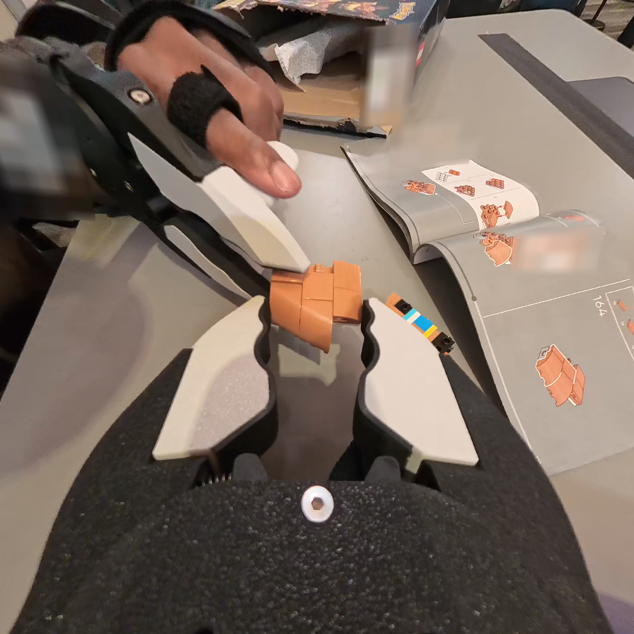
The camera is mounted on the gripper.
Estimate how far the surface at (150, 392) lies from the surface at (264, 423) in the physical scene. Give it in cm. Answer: 3.4 cm
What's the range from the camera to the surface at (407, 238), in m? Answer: 0.225 m
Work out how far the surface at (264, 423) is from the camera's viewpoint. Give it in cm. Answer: 7.1 cm
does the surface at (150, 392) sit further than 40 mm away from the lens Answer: yes
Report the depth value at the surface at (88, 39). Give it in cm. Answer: 29.8 cm
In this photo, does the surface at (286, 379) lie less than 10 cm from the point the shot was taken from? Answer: no
